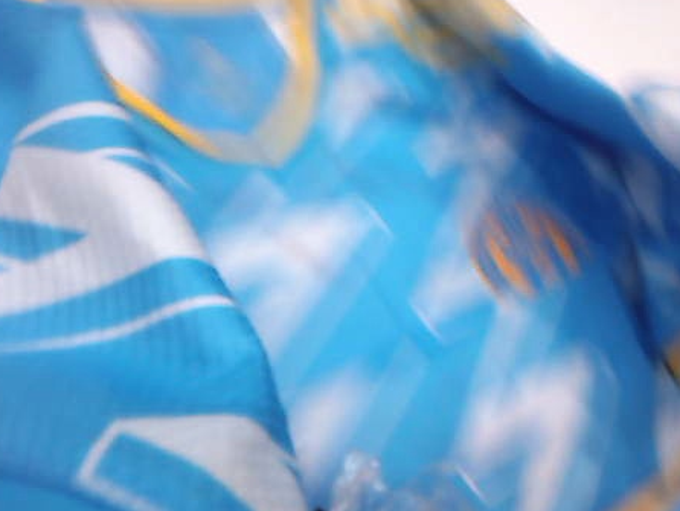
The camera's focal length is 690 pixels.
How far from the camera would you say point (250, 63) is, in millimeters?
332 mm.

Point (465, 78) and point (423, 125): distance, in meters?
0.053 m.

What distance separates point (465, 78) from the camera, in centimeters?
38.3 cm.

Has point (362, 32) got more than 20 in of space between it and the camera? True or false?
False.

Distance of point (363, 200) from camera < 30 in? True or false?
True.

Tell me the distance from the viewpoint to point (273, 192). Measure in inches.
11.4 in.

